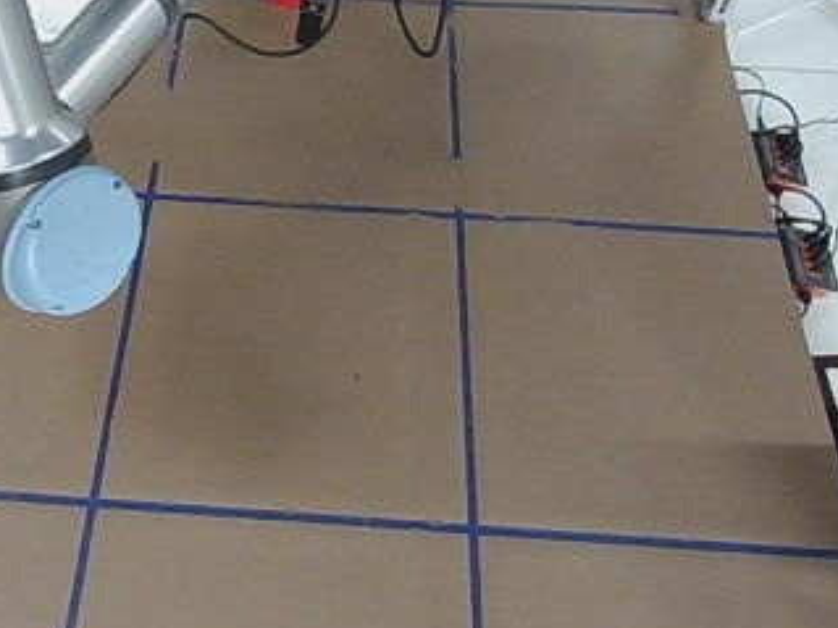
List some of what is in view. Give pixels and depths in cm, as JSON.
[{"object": "orange black power strip", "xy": [807, 245], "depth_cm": 128.9}]
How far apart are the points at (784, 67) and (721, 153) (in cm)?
35.8
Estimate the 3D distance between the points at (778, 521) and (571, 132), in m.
0.548
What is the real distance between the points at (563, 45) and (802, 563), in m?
0.754
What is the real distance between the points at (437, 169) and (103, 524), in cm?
61.5
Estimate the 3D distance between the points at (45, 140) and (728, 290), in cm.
87.1
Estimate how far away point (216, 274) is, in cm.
118.9
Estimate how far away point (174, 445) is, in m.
1.059
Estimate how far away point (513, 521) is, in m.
1.012
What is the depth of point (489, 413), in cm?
108.4
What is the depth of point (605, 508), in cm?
102.5
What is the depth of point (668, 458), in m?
1.054
